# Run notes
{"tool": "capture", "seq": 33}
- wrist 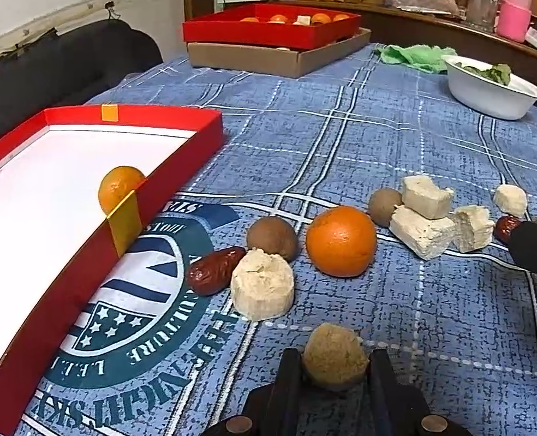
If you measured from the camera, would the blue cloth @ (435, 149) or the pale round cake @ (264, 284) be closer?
the pale round cake
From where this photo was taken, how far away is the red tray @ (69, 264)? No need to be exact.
6 inches
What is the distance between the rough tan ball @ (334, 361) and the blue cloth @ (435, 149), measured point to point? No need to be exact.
9 inches
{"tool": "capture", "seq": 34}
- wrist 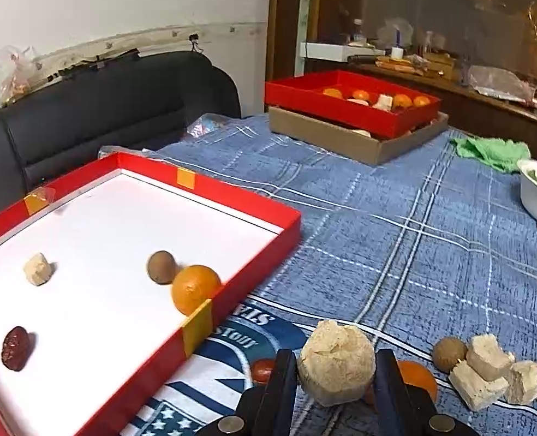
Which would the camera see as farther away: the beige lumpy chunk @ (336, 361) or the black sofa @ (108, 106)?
the black sofa
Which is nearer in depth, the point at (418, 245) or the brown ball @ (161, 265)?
the brown ball @ (161, 265)
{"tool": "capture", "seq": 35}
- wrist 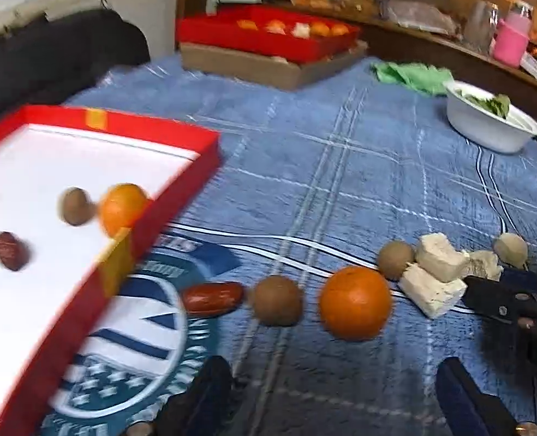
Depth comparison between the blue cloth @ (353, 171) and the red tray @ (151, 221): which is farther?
the blue cloth
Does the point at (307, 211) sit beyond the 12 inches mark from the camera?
no
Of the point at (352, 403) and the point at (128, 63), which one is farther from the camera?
the point at (128, 63)
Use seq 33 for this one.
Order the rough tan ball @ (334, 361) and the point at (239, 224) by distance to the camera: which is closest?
the rough tan ball @ (334, 361)
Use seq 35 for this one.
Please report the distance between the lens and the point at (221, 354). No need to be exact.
5 inches
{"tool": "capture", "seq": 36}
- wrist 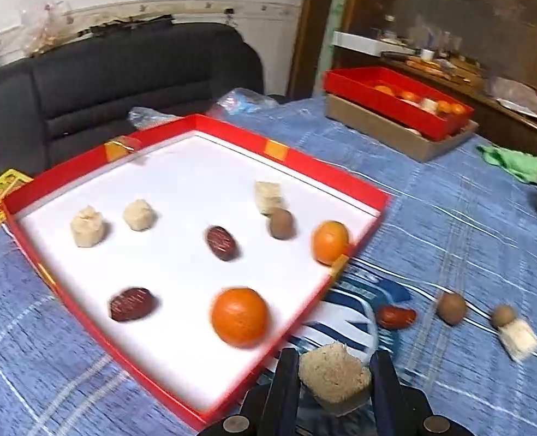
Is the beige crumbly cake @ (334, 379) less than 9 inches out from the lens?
yes
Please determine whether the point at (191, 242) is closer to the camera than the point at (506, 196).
yes
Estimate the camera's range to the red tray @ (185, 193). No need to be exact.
12 inches
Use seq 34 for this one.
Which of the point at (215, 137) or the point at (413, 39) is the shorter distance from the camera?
the point at (215, 137)
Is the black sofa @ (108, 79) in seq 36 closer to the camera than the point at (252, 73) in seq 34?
yes
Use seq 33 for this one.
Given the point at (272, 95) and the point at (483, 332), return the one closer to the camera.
the point at (483, 332)
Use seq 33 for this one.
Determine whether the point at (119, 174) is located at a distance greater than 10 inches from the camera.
no
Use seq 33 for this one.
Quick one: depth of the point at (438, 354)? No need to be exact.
5 inches
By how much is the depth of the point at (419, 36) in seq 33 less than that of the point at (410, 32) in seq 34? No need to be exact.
11 inches
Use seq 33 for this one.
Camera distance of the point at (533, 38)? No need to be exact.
23 inches
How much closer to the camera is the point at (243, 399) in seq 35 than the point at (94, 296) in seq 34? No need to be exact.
4 inches
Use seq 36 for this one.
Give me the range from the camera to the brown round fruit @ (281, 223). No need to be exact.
10 inches
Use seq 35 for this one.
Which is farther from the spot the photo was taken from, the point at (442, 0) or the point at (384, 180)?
the point at (442, 0)
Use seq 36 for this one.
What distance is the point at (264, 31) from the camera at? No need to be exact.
58 inches
